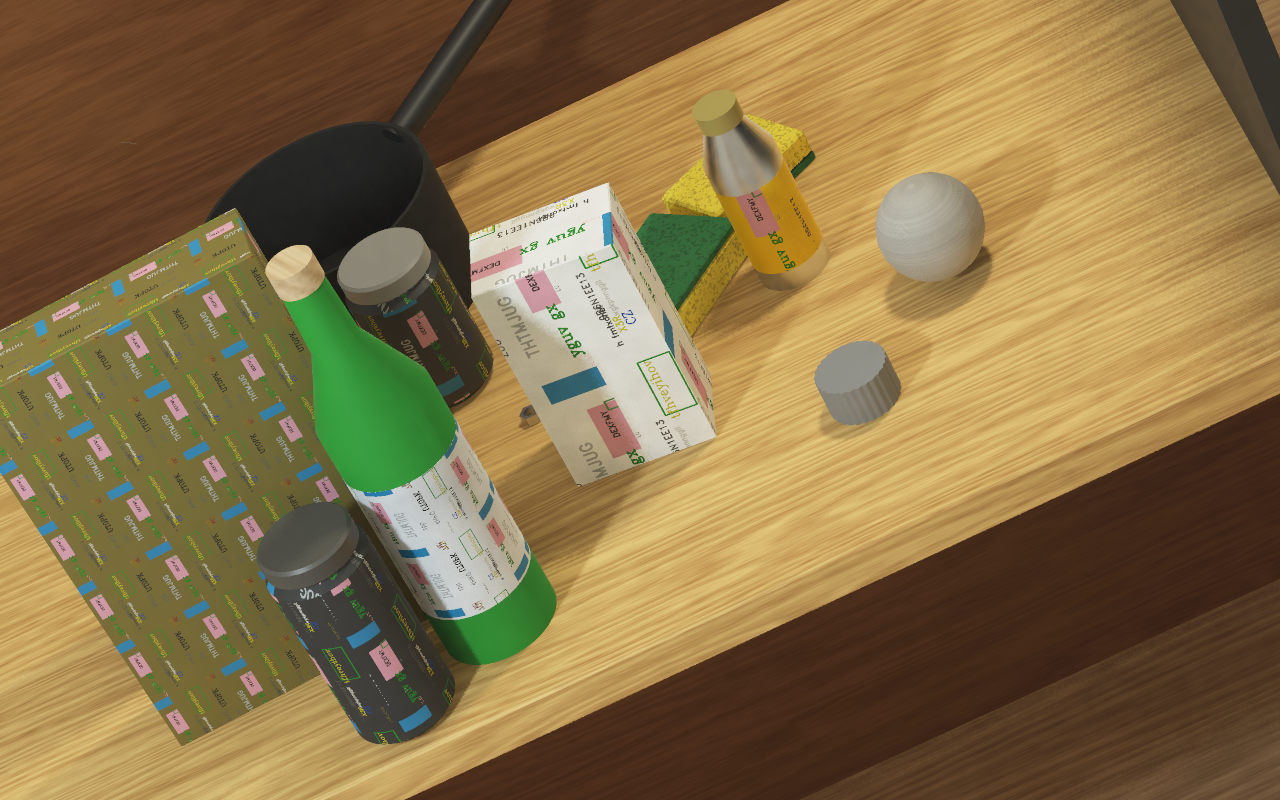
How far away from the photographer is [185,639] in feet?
9.64

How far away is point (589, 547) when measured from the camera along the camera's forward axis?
9.722ft

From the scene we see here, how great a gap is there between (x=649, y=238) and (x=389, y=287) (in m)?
0.18

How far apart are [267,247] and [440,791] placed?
67.2 centimetres

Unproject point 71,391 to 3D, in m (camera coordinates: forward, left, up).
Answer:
(2.822, 0.335, 0.005)

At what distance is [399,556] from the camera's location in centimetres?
287.4

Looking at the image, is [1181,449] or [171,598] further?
[1181,449]

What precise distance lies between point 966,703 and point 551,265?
1.05 metres

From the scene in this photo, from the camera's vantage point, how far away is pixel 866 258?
3069 mm

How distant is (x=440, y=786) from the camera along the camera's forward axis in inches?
149.61

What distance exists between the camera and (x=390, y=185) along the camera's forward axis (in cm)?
328.1

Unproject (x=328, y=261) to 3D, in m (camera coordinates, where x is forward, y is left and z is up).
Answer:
(3.311, 0.216, 0.096)

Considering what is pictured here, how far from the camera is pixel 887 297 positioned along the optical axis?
3.03m

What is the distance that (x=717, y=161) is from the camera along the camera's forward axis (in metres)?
3.02

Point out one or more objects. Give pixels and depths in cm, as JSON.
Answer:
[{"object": "jar", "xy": [355, 623], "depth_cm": 283.1}, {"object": "bottle", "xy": [415, 477], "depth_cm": 282.7}]

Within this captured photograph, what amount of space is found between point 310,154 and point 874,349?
51.0 cm

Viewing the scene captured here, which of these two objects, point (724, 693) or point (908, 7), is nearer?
point (908, 7)

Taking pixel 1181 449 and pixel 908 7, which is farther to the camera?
pixel 1181 449
